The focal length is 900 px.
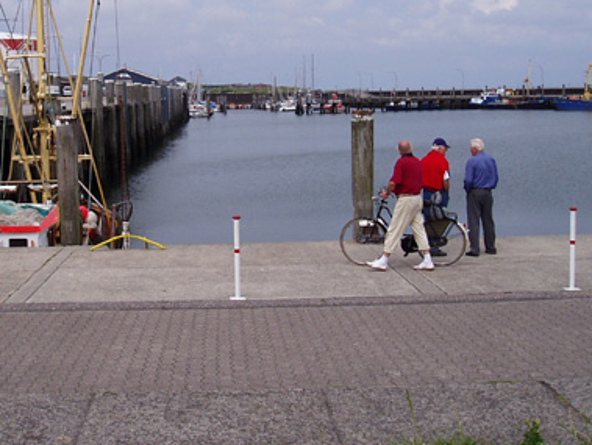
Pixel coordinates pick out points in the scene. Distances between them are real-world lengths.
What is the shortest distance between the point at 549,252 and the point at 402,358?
20.0 ft

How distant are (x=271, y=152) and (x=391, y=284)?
5952 cm

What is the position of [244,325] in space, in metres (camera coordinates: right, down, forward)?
(-0.54, 1.07, 9.41)

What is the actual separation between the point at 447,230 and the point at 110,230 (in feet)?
36.6

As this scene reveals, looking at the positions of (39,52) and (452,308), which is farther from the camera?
(39,52)

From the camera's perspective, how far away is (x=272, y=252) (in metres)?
13.6

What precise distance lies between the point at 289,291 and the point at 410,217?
2.11 metres

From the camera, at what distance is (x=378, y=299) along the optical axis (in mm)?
10518

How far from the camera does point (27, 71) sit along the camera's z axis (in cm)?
2437

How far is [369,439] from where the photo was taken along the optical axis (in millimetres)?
6340

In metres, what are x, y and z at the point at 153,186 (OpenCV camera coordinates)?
(-7.12, -1.79, 44.72)

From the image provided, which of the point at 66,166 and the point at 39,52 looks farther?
the point at 39,52

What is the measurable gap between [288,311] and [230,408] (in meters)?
3.21

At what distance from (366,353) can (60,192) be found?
8.74 meters

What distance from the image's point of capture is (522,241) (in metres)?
14.7

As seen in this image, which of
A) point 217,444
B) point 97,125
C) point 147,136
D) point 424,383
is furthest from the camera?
point 147,136

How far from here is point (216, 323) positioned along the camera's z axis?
946 centimetres

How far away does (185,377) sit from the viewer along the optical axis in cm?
766

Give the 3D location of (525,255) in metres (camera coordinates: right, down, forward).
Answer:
(3.31, 0.46, 13.36)

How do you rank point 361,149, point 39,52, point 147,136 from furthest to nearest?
point 147,136 → point 39,52 → point 361,149

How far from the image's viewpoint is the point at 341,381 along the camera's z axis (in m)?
7.57

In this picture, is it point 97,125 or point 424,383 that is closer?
point 424,383

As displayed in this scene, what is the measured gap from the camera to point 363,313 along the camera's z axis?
9.94 m
